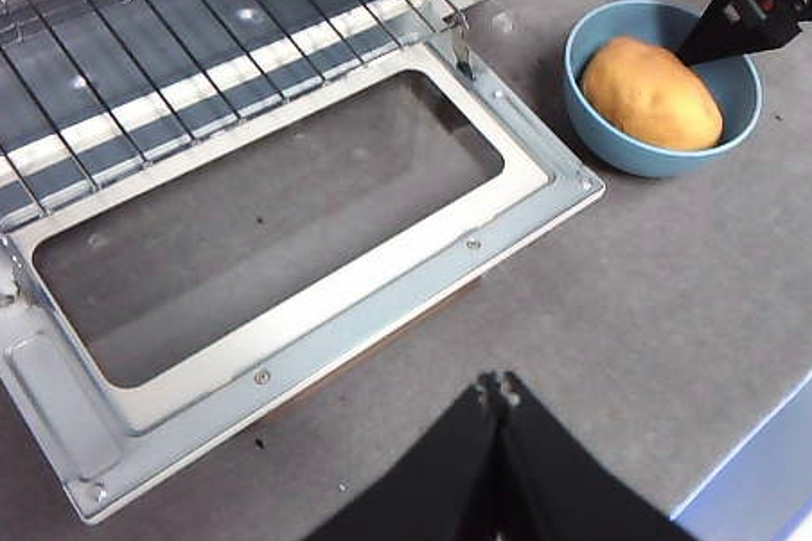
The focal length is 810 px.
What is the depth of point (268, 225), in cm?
44.5
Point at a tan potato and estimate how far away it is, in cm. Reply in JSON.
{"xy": [636, 81], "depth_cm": 47.4}
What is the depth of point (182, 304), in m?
0.413
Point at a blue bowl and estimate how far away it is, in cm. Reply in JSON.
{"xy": [656, 22], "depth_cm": 51.9}
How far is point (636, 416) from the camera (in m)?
0.425
